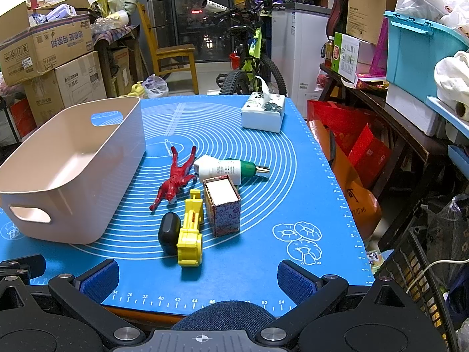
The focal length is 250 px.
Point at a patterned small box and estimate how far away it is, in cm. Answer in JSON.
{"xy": [223, 205], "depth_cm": 29.8}
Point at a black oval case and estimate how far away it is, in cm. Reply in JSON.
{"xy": [169, 232], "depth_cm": 29.1}
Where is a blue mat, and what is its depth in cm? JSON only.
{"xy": [270, 270], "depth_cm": 28.9}
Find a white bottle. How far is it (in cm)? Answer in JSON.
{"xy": [223, 170], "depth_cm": 35.6}
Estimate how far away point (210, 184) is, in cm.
32.7
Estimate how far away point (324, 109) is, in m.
1.03
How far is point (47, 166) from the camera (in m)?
0.43
